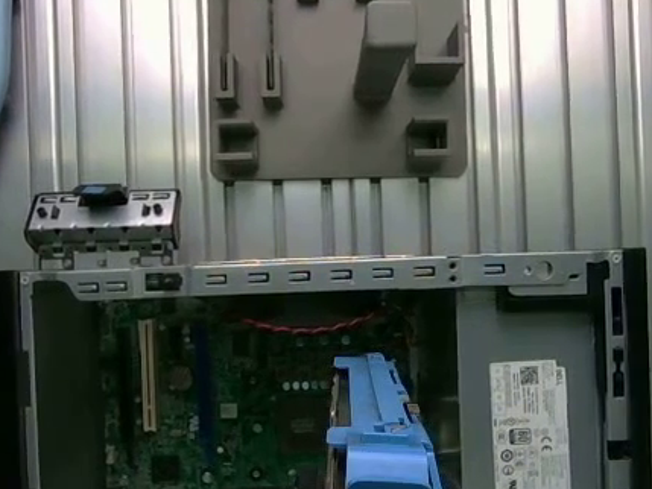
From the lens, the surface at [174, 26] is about 499 mm away.
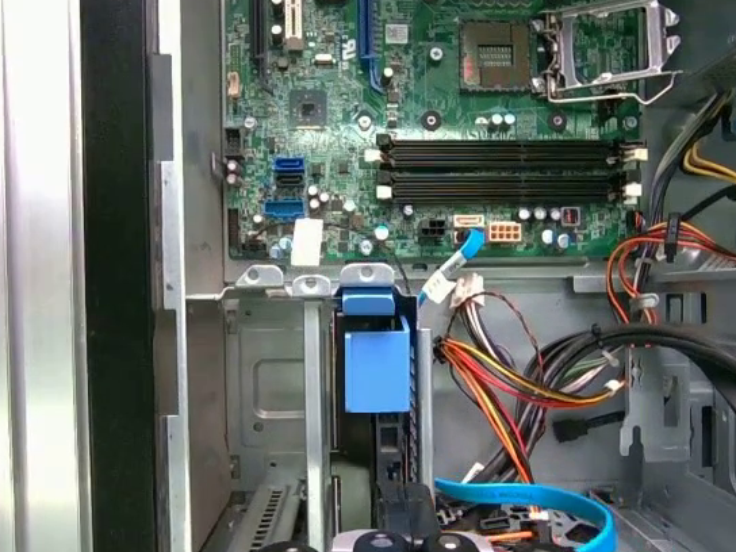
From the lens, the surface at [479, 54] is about 321 mm away.
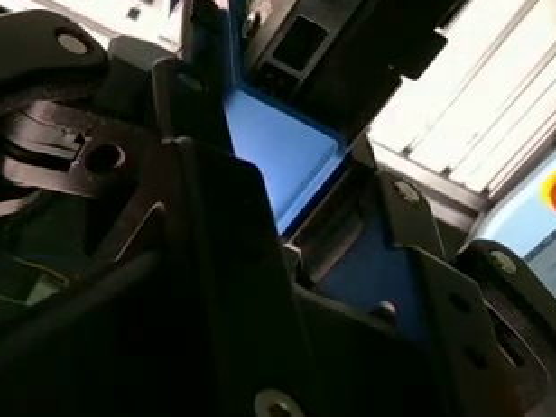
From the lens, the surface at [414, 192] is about 137 mm away.
